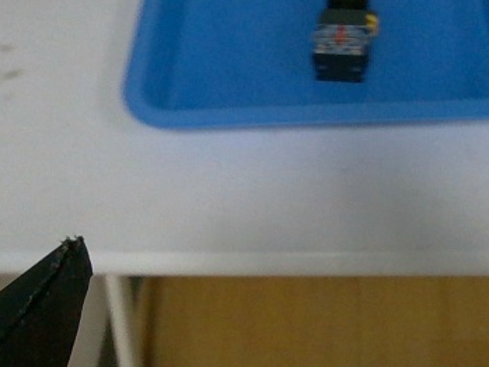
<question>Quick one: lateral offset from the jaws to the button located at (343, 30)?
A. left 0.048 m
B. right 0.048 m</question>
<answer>B</answer>
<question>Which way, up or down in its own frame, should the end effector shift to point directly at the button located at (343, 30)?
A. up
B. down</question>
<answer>B</answer>
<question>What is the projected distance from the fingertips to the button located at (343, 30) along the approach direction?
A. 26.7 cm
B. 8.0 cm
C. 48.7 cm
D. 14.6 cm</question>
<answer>A</answer>
